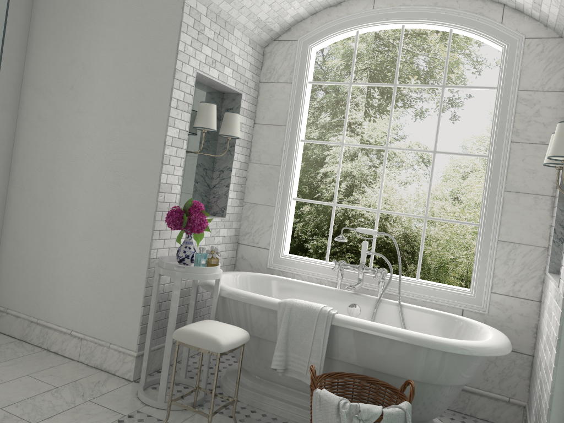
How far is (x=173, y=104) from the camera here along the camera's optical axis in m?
3.43

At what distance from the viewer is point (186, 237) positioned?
3.30 metres

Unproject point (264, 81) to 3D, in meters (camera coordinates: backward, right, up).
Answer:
(-4.48, -0.16, 1.01)

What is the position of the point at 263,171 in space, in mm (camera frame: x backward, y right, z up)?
(-4427, -167, 181)

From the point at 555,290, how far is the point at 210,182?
9.03ft

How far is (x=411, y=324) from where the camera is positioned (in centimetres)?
352

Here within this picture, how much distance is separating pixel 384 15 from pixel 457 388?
2.87 m

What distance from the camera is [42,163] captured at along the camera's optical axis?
3.90 meters

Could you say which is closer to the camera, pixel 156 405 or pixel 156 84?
pixel 156 405

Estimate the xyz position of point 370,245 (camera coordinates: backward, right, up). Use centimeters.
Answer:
(-913, 166, -103)

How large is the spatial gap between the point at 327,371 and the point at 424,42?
739cm

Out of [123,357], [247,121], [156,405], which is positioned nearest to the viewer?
[156,405]

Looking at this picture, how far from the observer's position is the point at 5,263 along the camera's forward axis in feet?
13.2

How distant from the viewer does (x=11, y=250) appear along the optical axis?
13.1 ft

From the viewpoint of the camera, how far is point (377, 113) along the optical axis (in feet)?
30.3

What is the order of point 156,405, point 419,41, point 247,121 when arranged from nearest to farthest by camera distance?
point 156,405 < point 247,121 < point 419,41

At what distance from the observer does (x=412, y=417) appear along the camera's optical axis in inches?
115

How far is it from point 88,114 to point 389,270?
660 centimetres

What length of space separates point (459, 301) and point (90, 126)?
3088 millimetres

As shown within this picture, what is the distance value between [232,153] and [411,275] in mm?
5634

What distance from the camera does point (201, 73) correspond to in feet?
12.0

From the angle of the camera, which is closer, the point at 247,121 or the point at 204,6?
the point at 204,6

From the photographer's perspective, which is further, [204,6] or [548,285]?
[204,6]
